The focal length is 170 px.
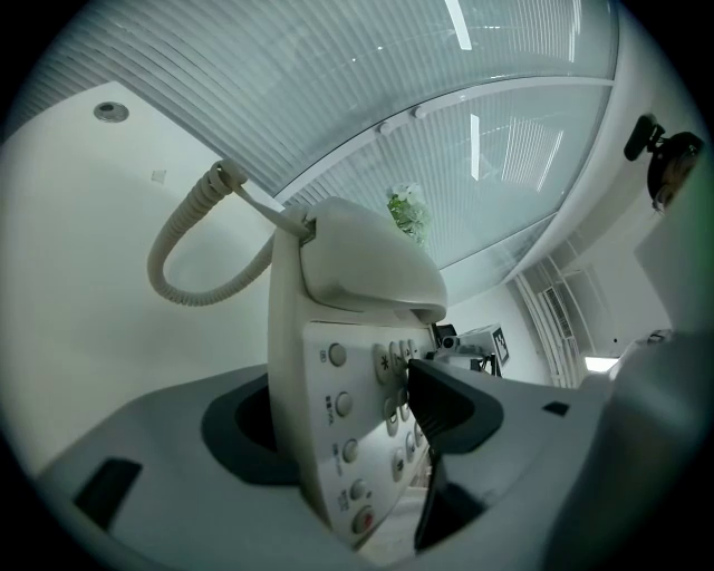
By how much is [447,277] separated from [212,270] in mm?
1520

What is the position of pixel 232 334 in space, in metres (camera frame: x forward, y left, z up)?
(0.176, 0.155, -0.063)

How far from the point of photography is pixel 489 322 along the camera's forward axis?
2612mm

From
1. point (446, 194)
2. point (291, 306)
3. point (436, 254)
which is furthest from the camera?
point (436, 254)

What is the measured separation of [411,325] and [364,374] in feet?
0.172

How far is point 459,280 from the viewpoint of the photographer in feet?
5.052

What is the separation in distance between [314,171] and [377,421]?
475 mm

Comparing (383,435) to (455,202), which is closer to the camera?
(383,435)

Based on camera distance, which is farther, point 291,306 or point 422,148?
point 422,148

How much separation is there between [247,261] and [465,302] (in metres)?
3.424

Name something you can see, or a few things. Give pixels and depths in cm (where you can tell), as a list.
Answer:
- telephone (345, 380): 6.0 cm
- coiled cord (160, 259)

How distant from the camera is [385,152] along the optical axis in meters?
0.374

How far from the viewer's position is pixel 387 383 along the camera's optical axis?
7.9cm

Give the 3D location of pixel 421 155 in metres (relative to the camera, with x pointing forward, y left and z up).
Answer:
(0.397, -0.182, 0.368)

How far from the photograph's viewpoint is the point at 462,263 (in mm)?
1176

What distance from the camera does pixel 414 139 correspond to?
35.2 cm

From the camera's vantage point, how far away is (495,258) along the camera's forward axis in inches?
51.18

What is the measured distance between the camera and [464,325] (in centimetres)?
274.3
